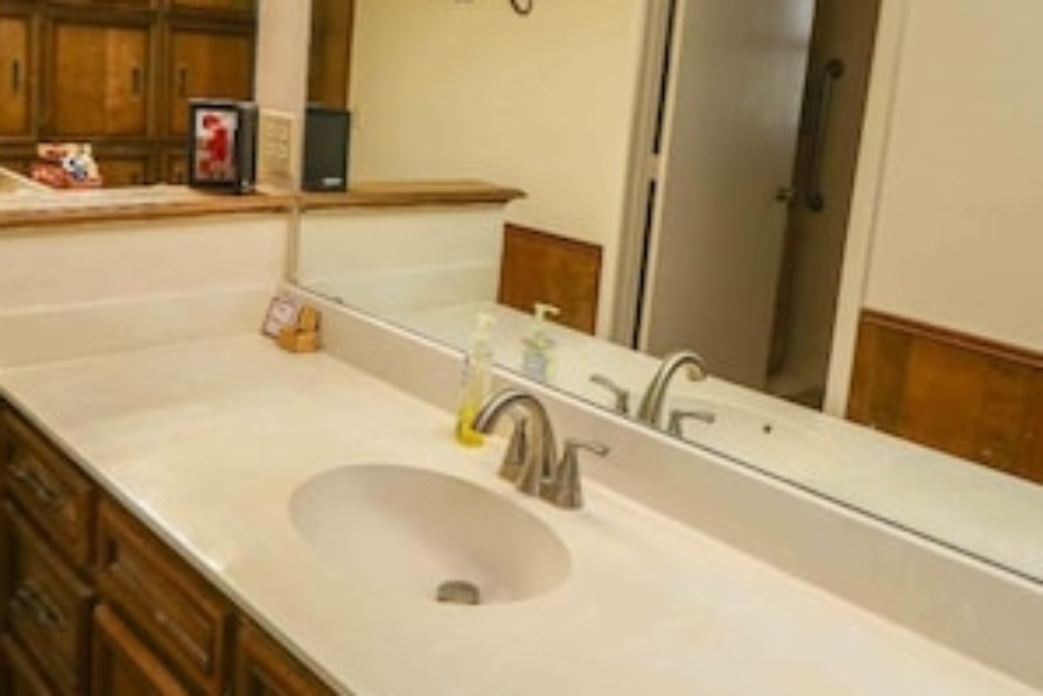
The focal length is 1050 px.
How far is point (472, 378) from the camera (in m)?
1.621
